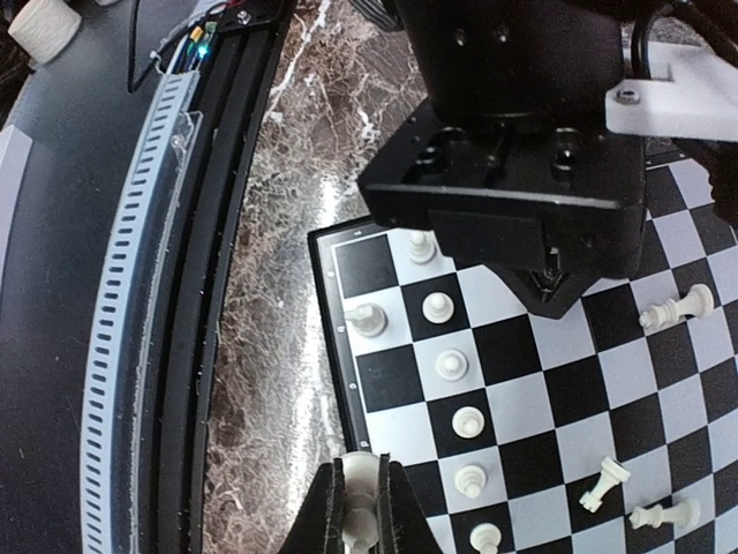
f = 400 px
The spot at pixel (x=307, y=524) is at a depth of 2.6 in.
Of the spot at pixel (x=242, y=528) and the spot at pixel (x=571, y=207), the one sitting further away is the spot at pixel (x=242, y=528).
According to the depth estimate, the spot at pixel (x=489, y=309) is 7.8 in from the camera.
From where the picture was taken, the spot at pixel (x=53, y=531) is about 9.3 in away.
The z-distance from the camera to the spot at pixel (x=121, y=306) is 10.6 in.
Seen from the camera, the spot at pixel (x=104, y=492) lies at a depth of 9.2 in.
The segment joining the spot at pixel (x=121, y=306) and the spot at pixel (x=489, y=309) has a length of 10.3 in.
